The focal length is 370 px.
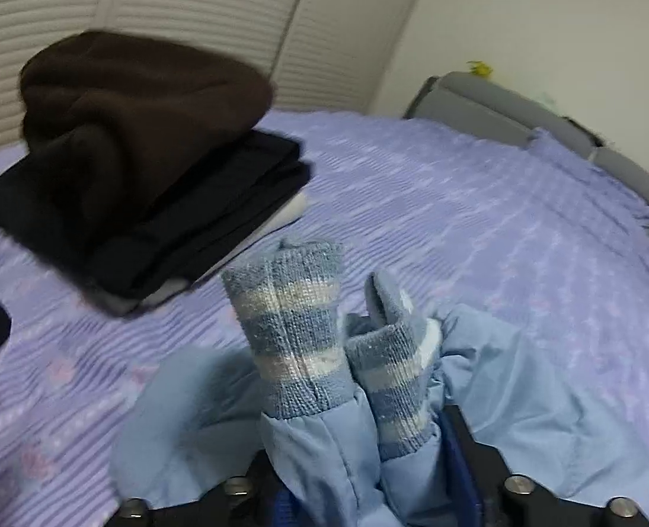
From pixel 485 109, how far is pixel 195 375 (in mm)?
1894

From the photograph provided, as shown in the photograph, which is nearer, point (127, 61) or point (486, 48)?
point (127, 61)

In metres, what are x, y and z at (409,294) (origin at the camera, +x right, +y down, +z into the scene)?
(0.083, 0.030, 0.352)

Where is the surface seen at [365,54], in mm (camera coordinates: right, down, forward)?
(205, -1294, 1985)

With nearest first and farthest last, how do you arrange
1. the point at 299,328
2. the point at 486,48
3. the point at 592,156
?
1. the point at 299,328
2. the point at 592,156
3. the point at 486,48

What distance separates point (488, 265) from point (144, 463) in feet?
1.496

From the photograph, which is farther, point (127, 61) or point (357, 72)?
point (357, 72)

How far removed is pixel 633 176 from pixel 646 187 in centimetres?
8.8

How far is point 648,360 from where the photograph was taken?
1.309 feet

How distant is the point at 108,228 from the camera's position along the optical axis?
245mm

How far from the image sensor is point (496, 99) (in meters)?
1.633

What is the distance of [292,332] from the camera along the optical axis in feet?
0.244

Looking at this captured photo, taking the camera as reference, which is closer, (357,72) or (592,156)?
(592,156)

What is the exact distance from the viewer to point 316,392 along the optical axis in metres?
0.076

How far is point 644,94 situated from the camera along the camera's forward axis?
49.59 inches

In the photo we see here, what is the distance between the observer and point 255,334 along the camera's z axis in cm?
7.6

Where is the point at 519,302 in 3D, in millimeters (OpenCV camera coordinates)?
(237, 43, 404)

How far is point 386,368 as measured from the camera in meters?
0.078

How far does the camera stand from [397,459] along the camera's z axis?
0.081m

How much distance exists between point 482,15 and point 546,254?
195.7 centimetres

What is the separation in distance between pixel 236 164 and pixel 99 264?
16.5 cm

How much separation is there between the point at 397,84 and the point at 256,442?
8.018ft

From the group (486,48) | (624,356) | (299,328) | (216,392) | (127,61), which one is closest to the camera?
(299,328)
